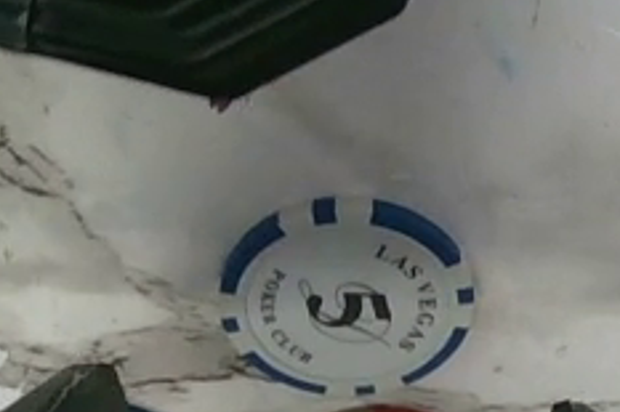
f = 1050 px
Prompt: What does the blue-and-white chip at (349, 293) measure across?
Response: 1.5 inches.

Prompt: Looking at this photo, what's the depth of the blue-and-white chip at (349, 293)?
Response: 6.5 inches.

